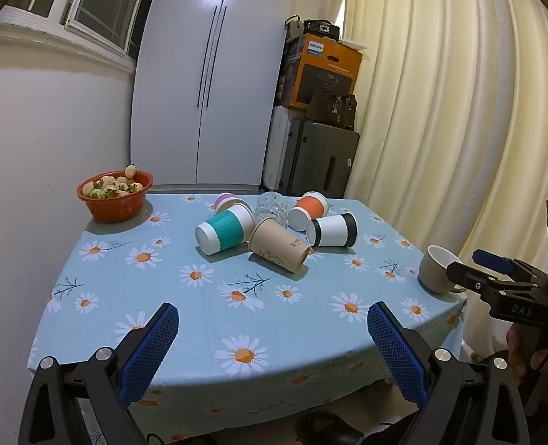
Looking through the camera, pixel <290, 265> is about 373 millimetres away.
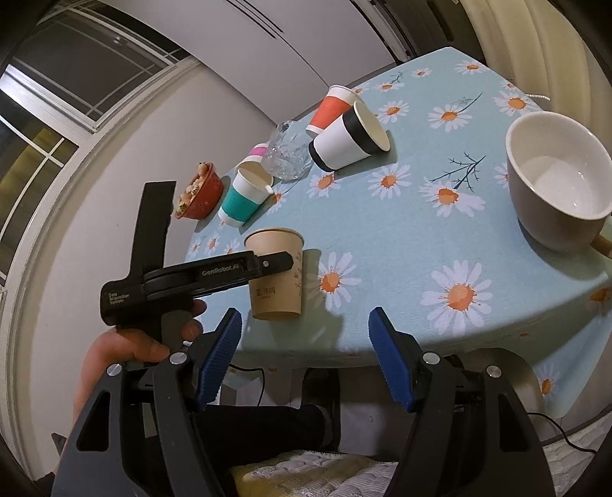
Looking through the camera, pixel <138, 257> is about 140 millimetres away.
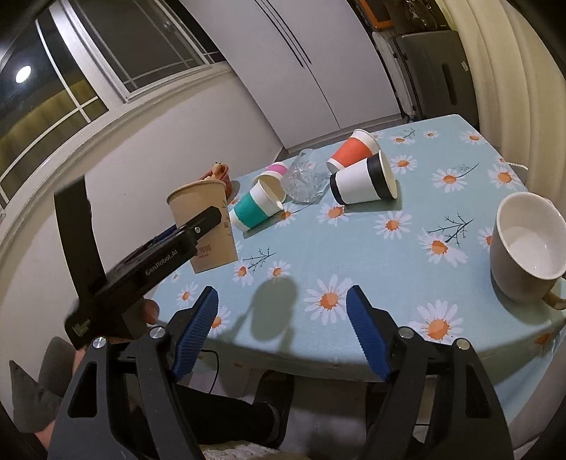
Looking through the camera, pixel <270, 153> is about 1619 millimetres away.
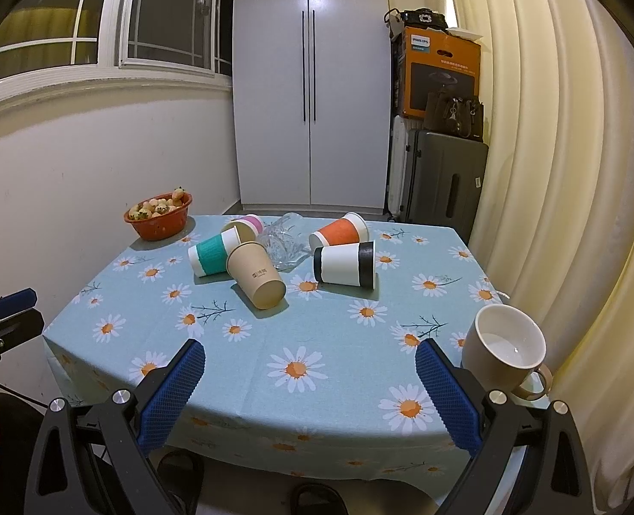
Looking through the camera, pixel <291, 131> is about 1533 millimetres away.
